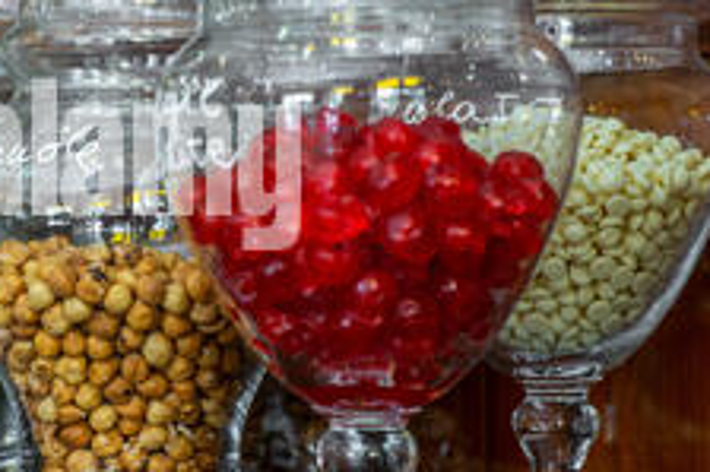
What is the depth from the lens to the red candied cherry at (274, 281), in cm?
80.8
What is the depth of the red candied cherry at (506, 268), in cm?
81.2
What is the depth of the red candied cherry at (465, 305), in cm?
80.7
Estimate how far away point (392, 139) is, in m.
0.79
